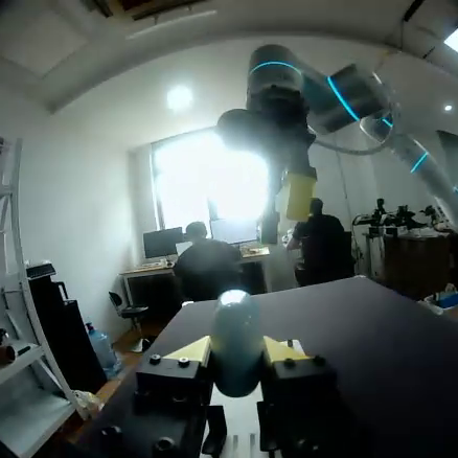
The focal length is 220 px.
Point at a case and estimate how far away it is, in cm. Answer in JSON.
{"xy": [235, 339], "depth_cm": 9.2}
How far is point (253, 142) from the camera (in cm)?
23.1
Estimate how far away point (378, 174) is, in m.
2.23
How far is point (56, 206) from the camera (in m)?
1.48
